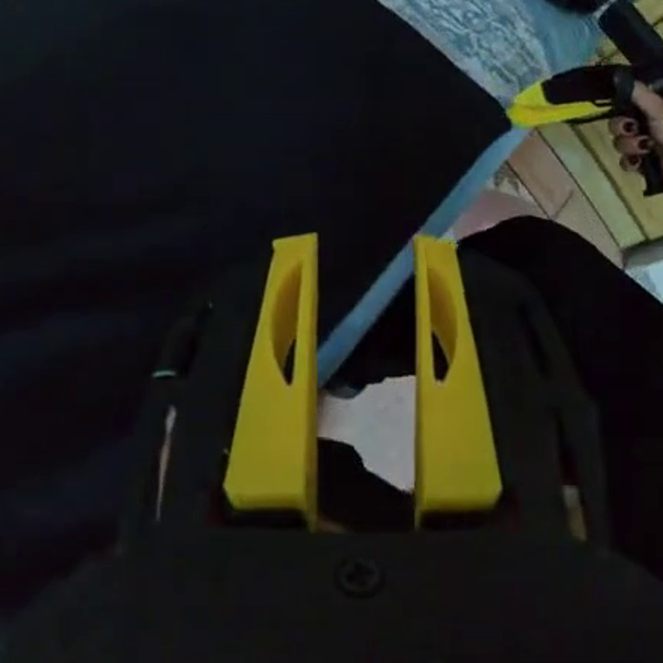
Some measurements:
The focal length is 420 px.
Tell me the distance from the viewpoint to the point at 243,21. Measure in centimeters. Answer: 26.2 centimeters
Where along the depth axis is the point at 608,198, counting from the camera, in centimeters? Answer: 135.3 centimeters
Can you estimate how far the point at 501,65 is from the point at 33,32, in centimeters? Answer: 48.3 centimeters
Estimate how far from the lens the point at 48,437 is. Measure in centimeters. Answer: 17.1 centimeters
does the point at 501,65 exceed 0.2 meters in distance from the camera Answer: yes
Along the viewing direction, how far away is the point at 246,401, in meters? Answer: 0.081 meters
